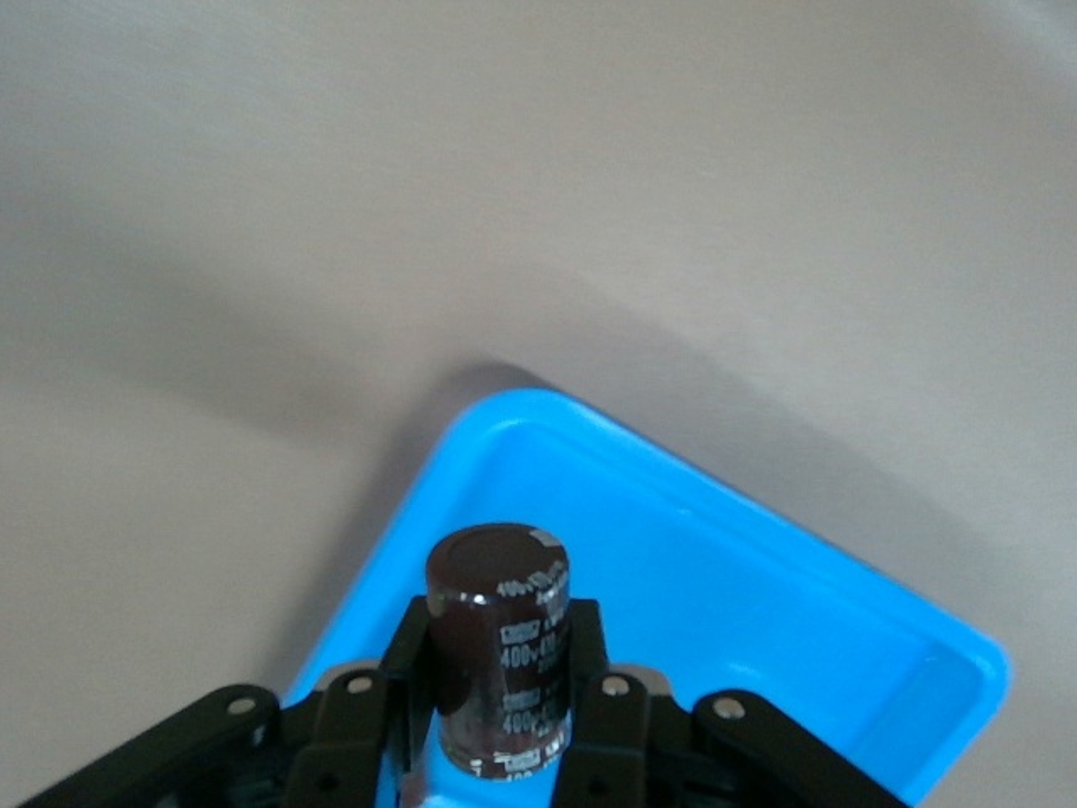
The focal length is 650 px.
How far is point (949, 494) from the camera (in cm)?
33.5
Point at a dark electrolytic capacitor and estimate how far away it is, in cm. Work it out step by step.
Pixel: (495, 576)
Edge pixels: (438, 651), (566, 651)
Span in the image = 566 − 438 = 128 px
Real span ≈ 2.6 cm
Depth = focal length × real span / span in the image = 650 × 2.6 / 128 = 13.2 cm
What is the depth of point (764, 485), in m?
0.317
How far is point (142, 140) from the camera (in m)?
0.235
